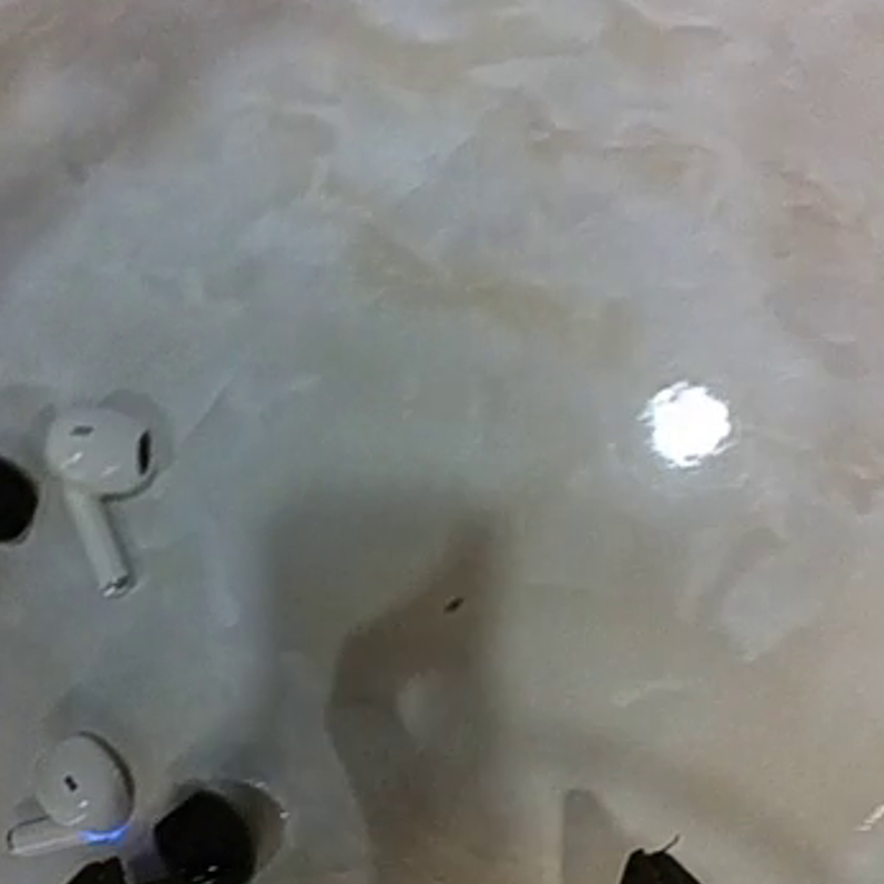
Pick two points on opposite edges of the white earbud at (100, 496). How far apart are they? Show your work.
Real size ≈ 3.0 cm
Endpoints: (100, 408), (100, 587)
Size in the image = 587 − 408 = 179 px
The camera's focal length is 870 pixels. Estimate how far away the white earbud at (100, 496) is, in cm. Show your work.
Distance from the camera = focal length × real size ÷ size in the image = 870 × 3.0 ÷ 179 = 14.6 cm
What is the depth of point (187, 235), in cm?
14.8
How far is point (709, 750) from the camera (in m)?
0.125
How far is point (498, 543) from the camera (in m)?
0.134
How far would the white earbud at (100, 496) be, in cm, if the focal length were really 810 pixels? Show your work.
Distance from the camera = focal length × real size ÷ size in the image = 810 × 3.0 ÷ 179 = 13.6 cm
